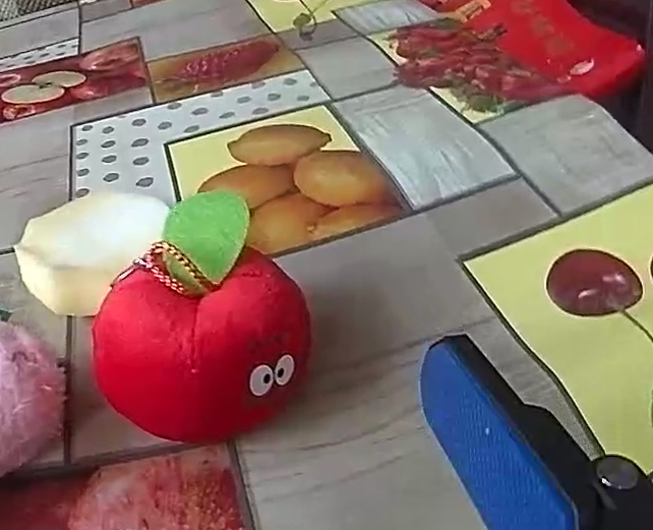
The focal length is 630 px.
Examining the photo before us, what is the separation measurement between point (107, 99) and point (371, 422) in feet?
0.99

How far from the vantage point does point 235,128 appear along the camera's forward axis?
0.35 meters

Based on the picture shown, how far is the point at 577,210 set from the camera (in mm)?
263

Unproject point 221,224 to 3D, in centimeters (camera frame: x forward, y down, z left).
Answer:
(19.3, -1.3, 3.3)

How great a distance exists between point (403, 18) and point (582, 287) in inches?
11.90

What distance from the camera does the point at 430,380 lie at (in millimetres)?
119

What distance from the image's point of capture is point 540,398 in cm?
19.3

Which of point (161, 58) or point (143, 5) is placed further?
point (143, 5)

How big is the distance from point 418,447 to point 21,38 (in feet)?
1.77

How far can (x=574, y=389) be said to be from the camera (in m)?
0.19

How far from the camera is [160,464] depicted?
185mm

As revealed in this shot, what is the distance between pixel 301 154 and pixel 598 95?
38.5cm

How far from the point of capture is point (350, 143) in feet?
1.06

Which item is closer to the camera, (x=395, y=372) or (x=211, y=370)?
(x=211, y=370)

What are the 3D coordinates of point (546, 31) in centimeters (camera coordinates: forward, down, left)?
(62.4, -23.7, -25.2)

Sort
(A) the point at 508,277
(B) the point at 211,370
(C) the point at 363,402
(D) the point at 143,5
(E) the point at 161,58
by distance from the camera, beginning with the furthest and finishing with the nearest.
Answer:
(D) the point at 143,5 → (E) the point at 161,58 → (A) the point at 508,277 → (C) the point at 363,402 → (B) the point at 211,370

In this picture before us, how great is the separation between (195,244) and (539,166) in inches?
7.07

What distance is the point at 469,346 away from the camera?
0.11 metres

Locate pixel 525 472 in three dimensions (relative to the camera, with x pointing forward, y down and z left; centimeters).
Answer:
(8.5, 3.0, -3.0)

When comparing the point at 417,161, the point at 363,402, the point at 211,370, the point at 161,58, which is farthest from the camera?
the point at 161,58

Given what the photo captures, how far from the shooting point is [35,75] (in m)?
0.45

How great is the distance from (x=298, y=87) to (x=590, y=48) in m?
0.38

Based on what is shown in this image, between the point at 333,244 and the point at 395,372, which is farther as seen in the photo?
the point at 333,244
